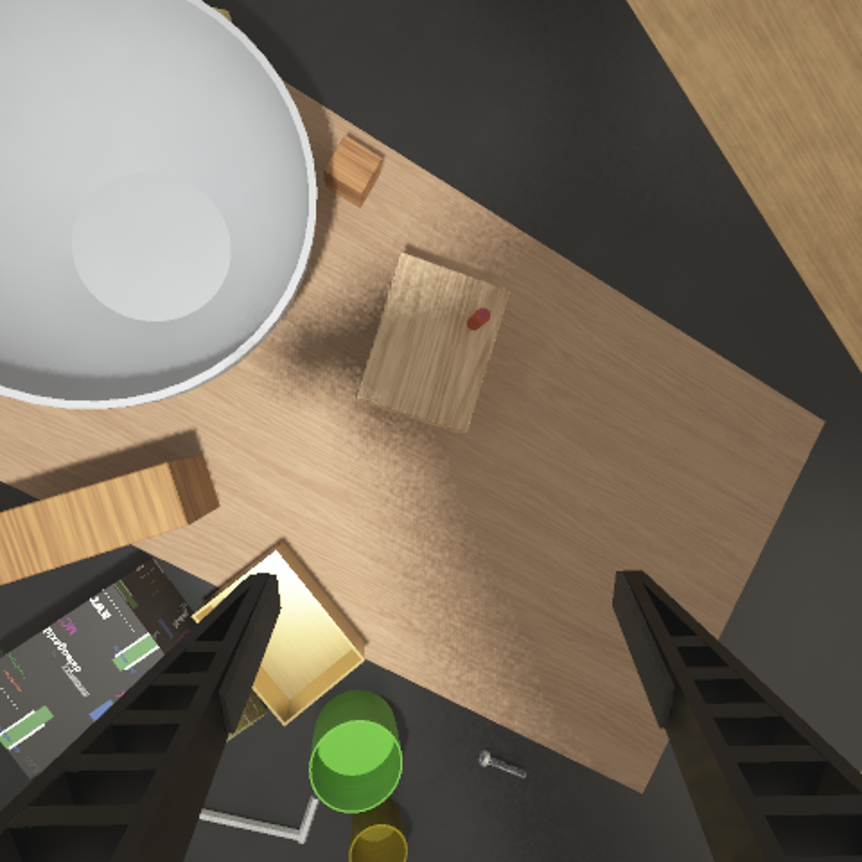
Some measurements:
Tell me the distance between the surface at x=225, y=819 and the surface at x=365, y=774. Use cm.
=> 10.3 cm
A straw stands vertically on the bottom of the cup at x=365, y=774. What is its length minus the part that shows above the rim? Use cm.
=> 4.3 cm
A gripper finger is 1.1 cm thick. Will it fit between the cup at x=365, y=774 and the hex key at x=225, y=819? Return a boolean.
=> True
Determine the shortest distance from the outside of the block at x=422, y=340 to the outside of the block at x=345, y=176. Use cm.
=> 5.2 cm
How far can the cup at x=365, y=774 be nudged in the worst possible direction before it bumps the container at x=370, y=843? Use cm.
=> 1.8 cm
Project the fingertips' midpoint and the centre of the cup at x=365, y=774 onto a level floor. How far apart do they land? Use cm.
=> 19.2 cm
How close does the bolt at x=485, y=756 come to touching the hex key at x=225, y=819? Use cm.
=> 12.0 cm
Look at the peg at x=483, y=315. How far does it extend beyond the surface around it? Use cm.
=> 3.1 cm
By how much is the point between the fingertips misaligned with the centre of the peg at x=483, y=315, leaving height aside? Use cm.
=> 12.7 cm
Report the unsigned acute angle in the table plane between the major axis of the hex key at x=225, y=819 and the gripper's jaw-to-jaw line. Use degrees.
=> 19°
